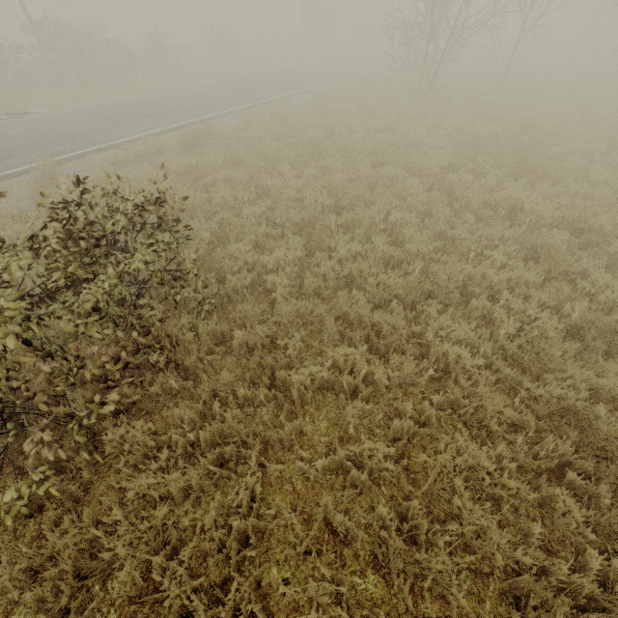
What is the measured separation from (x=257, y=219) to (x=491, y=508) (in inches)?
247

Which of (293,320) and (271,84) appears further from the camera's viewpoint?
(271,84)

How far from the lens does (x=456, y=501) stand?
8.56 ft

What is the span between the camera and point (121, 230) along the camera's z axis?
13.1ft

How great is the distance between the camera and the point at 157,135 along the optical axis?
476 inches

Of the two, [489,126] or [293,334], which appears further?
[489,126]

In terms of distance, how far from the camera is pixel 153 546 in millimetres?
2805

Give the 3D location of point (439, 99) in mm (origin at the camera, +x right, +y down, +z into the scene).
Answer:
(6137, -9805, 14492)

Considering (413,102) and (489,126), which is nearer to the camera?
(489,126)

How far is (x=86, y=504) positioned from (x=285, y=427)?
7.18ft

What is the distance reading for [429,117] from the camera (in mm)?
12773

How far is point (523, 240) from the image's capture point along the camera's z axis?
6098 mm

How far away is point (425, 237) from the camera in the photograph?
6.01m

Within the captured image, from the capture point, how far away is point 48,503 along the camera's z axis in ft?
9.98

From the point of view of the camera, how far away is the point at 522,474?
3.27m

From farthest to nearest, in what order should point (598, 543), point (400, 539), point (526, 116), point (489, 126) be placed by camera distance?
point (526, 116) → point (489, 126) → point (598, 543) → point (400, 539)

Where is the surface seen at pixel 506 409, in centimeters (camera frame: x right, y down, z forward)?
(205, 105, 321)

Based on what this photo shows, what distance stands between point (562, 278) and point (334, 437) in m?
5.25

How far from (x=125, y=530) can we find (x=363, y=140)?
11885 mm

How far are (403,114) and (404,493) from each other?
46.1ft

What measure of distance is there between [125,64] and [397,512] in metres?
29.1

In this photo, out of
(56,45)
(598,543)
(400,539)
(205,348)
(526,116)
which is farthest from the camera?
(56,45)

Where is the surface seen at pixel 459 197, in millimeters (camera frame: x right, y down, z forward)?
(3394, -2521, 6984)
